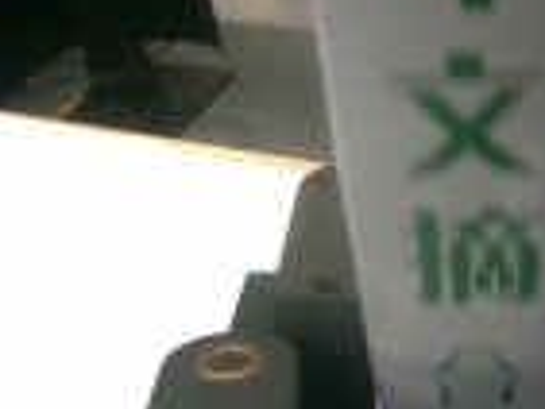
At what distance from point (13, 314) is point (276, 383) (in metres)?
0.35

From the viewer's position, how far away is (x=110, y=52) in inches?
64.38

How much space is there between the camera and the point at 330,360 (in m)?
0.08

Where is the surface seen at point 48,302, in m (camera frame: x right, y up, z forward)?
(-0.099, -0.044, 0.395)

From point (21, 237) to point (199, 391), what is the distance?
0.39 m

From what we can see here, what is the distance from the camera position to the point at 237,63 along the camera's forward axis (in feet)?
5.90

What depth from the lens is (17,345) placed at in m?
0.38

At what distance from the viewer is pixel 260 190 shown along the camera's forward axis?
0.41 metres

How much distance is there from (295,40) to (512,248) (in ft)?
5.82

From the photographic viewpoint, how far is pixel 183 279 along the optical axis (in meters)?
0.38

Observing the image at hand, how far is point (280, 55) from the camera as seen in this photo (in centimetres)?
177.2

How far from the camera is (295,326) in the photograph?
0.254 ft

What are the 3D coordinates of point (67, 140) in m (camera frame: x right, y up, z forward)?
(-0.114, 0.037, 0.493)

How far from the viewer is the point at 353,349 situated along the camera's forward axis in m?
0.08

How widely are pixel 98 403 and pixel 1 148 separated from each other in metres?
0.22

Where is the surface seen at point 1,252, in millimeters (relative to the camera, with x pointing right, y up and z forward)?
(-130, -23, 432)
